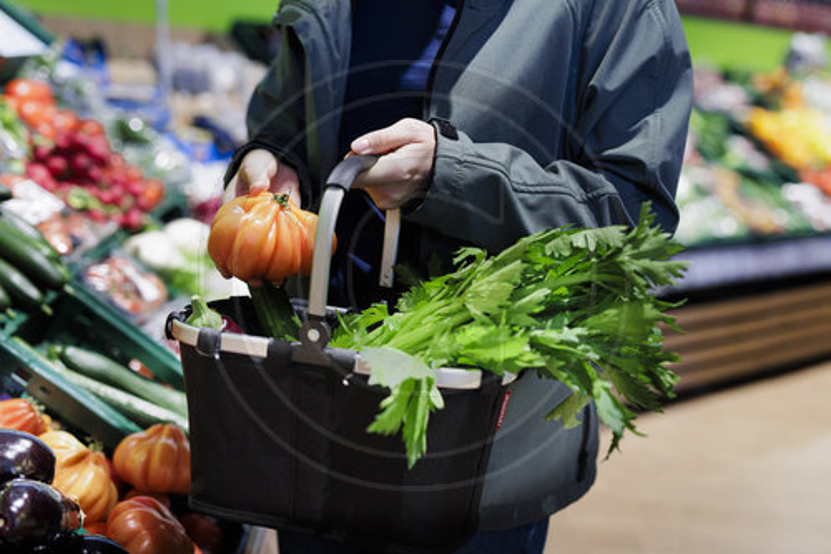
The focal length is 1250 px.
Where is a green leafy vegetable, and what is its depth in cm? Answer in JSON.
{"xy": [531, 326], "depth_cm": 129.1}
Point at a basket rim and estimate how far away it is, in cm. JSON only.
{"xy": [359, 363], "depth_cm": 120.1}
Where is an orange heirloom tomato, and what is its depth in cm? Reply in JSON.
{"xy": [261, 238], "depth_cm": 130.8}
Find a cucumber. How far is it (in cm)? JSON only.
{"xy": [125, 401], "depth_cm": 195.5}
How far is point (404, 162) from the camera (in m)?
1.286
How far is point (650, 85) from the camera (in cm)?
143.4
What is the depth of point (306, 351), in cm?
120.6
